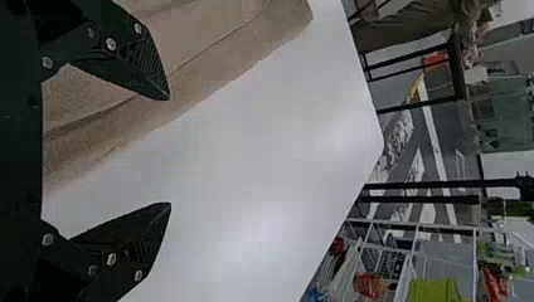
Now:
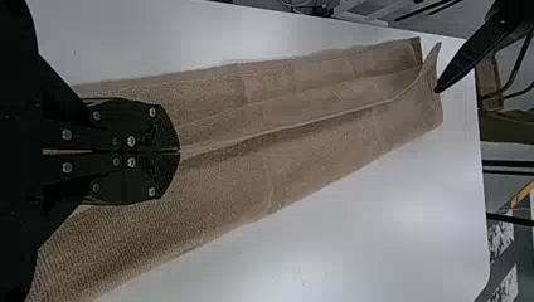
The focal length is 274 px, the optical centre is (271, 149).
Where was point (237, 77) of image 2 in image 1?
out of view
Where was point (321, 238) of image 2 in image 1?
[229, 131]
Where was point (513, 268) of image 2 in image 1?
[417, 151]
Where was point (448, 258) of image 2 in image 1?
[347, 134]
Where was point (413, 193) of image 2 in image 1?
[303, 85]
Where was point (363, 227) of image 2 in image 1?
[265, 118]
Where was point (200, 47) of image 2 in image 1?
out of view
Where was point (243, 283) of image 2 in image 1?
[168, 178]
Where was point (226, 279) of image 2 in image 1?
[149, 177]
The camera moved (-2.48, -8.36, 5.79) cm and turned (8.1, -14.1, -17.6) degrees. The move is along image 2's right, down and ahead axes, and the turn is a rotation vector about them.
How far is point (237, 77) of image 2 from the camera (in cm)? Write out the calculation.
Match in image 1: out of view, so can't triangulate
Estimated depth: about 27.6 cm
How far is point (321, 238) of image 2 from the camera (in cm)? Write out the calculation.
Match in image 1: (229, 131)
Lens distortion: small
With the camera's turn undone = (229, 131) rotated by (-8.1, 14.1, 17.6) degrees = (297, 168)
Shift in y = 168 - 238 = -70 px
Pixels from centre = 168 - 149 = 19 px
Depth = (focal length * move down - pixels from centre * move ahead) / shift = (274 * (-8.36) - 19 * 5.79) / (-70) = (-2290.64 - 110.01) / (-70) = -2400.65 / (-70) = 34.3 cm
